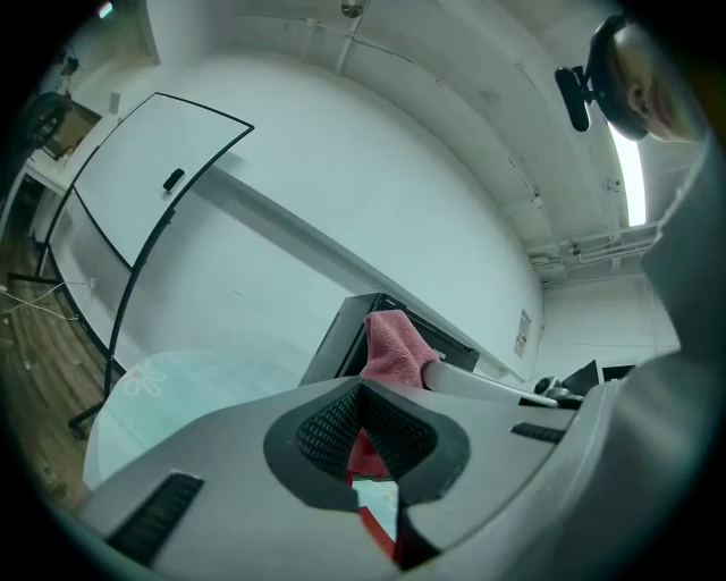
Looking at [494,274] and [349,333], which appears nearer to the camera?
[349,333]

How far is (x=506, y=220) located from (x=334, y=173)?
1.939 m

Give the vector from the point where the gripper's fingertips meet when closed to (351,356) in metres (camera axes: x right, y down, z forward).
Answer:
(-0.031, 0.081, 0.234)

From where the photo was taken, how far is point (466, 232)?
1.202 metres

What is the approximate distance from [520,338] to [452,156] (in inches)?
81.01

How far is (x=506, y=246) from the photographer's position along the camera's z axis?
57.61 inches

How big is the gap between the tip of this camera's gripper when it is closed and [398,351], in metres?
0.037

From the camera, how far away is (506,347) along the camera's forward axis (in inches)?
53.59

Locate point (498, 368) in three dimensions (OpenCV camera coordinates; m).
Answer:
(1.439, 0.802, 1.446)

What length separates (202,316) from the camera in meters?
0.670

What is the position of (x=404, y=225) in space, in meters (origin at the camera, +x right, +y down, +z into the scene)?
(0.253, -0.404, 0.975)

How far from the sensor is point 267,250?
0.809 meters

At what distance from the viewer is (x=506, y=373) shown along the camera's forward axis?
148.6cm

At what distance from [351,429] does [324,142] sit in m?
1.256

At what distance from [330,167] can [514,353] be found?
2.350 meters

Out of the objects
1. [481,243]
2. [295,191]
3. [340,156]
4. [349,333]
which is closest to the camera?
[349,333]

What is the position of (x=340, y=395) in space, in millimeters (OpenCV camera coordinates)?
(-11, 55, 83)

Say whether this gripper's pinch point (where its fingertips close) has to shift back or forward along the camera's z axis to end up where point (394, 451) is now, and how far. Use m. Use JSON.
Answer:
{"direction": "back", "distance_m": 0.040}

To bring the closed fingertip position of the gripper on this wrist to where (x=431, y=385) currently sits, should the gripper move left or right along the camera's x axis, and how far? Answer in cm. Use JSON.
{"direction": "right", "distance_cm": 4.6}

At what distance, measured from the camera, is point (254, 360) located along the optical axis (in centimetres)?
68.1

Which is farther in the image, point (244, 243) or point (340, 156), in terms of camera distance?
point (340, 156)

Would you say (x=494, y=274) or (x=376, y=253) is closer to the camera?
(x=376, y=253)

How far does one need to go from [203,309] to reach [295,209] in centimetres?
68.1

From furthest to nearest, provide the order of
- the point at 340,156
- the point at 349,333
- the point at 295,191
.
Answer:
the point at 340,156 > the point at 295,191 > the point at 349,333

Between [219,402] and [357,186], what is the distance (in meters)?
1.109

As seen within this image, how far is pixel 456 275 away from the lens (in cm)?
111.4

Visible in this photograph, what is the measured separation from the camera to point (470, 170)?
134.8 centimetres
